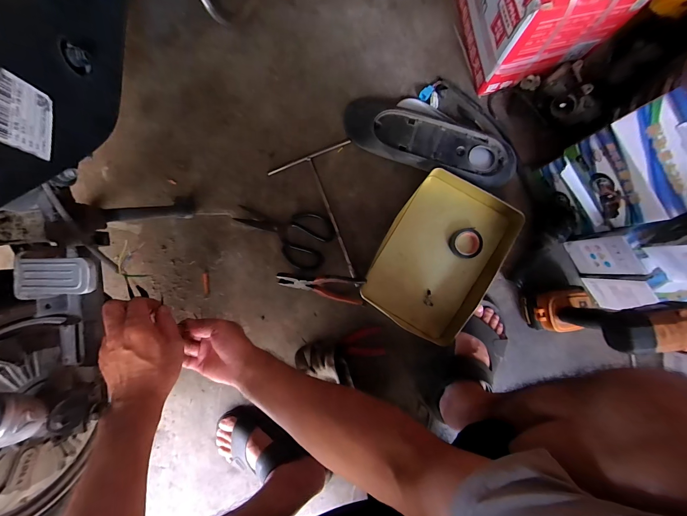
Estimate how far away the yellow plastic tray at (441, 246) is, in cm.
59.2
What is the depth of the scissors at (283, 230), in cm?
62.9
